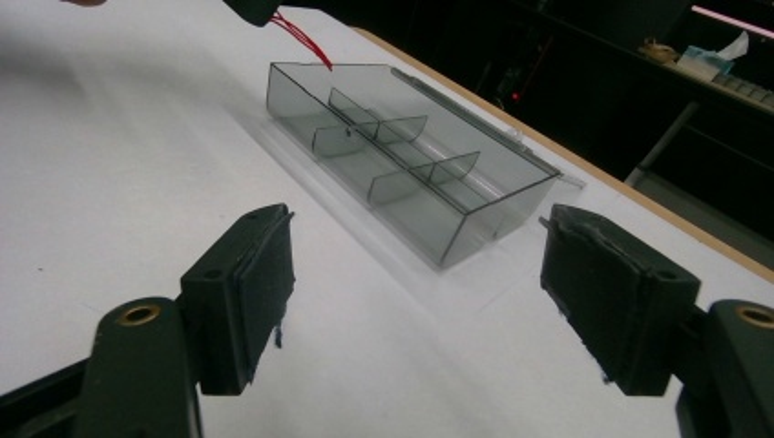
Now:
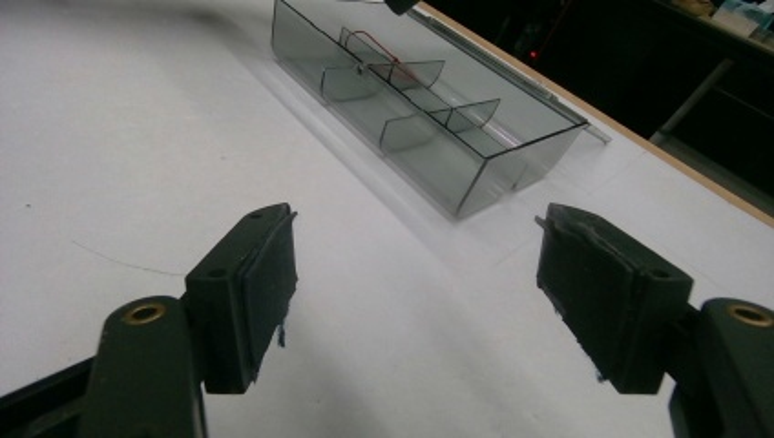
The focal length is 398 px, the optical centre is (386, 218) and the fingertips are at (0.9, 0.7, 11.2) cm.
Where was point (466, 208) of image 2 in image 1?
[450, 258]
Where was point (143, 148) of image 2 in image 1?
[146, 210]
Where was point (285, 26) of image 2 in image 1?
[279, 89]
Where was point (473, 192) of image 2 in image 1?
[456, 242]
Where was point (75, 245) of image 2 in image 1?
[84, 306]
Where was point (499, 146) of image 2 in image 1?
[479, 199]
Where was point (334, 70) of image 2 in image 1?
[325, 130]
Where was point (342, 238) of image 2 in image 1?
[332, 289]
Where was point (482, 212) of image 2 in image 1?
[466, 261]
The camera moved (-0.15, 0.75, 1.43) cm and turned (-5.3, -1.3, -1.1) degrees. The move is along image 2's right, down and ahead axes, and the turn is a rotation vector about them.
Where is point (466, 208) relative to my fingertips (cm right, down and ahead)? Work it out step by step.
In image 1: (450, 258)
Lens distortion: small
Corrected for the turn = (450, 258) rotated by (5.3, 1.3, 1.1) degrees = (459, 222)
Shift in y = 222 - 208 = 14 px
Pixels from centre = 222 - 218 = 4 px
Depth = (focal length * move down - pixels from centre * move ahead) / shift = (398 * 0.75 - 4 * 1.43) / 14 = (298.5 - 5.72) / 14 = 292.78 / 14 = 20.9 cm
Right of the camera = (x - centre x) * depth / focal length = (466 - 386) * 20.9 / 398 = 4.2 cm
Down from the camera = (y - centre y) * depth / focal length = (208 - 218) * 20.9 / 398 = -0.5 cm
Offset = (right, down, depth) - fingertips = (4.2, -0.5, 20.9) - (0.9, 0.7, 11.2) = (3.3, -1.2, 9.7) cm
If I closed now, would that point be between the fingertips? no
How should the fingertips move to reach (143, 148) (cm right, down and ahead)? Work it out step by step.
In image 1: (146, 210)
Lens distortion: small
Corrected for the turn = (146, 210) rotated by (5.3, 1.3, 1.1) degrees = (157, 169)
Shift in y = 169 - 148 = 21 px
Pixels from centre = 169 - 218 = -49 px
Depth = (focal length * move down - pixels from centre * move ahead) / shift = (398 * 0.75 - (-49) * 1.43) / 21 = (298.5 - (-70.07)) / 21 = 368.57 / 21 = 17.6 cm
Right of the camera = (x - centre x) * depth / focal length = (143 - 386) * 17.6 / 398 = -10.7 cm
Down from the camera = (y - centre y) * depth / focal length = (148 - 218) * 17.6 / 398 = -3.1 cm
Offset = (right, down, depth) - fingertips = (-10.7, -3.1, 17.6) - (0.9, 0.7, 11.2) = (-11.6, -3.8, 6.4) cm
If I closed now, would that point be between the fingertips? no
